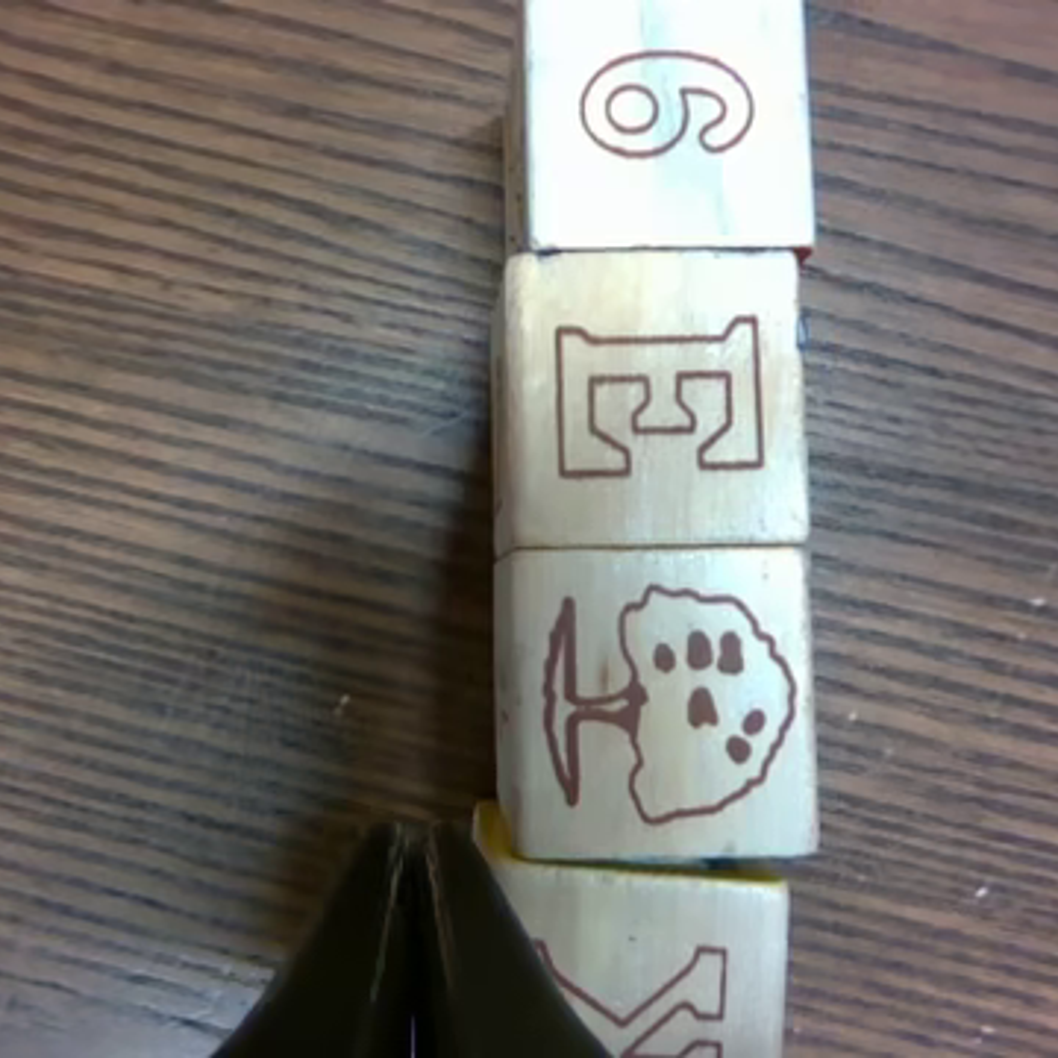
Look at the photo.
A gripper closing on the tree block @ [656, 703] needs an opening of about 3.1 cm.
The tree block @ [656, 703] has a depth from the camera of 9.3 cm.
